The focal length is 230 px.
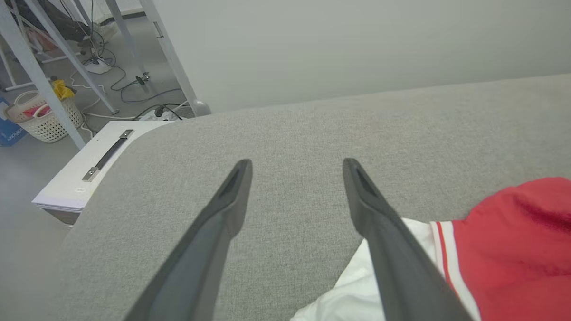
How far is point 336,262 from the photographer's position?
208 mm

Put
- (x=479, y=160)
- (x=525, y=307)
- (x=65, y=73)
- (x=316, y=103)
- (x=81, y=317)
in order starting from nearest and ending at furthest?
(x=525, y=307)
(x=81, y=317)
(x=479, y=160)
(x=316, y=103)
(x=65, y=73)

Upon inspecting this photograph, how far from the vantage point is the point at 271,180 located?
27.7cm

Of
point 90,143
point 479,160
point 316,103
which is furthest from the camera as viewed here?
point 90,143

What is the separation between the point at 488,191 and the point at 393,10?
1.375ft

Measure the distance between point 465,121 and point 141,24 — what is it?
2.906m

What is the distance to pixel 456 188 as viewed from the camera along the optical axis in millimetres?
237

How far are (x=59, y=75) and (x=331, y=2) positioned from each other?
206.0 centimetres

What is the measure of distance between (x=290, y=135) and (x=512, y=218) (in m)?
0.252

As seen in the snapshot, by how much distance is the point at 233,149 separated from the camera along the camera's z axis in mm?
324

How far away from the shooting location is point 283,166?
0.288 m

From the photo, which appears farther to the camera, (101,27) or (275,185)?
(101,27)

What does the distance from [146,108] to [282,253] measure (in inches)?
47.35

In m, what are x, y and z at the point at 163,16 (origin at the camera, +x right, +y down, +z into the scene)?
(-0.268, -0.316, 0.488)

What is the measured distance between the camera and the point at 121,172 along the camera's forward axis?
34.4 centimetres

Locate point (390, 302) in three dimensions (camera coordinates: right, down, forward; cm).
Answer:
(2.8, 3.8, 6.2)

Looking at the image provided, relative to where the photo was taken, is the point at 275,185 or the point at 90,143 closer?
the point at 275,185

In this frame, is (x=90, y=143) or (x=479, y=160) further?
(x=90, y=143)

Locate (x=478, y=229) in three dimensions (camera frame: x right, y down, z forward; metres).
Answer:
(0.175, 0.063, 0.206)

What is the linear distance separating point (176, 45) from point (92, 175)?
1.356ft

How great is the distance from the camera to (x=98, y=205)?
308 millimetres

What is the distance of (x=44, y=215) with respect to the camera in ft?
2.568

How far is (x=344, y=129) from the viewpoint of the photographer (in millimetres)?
323
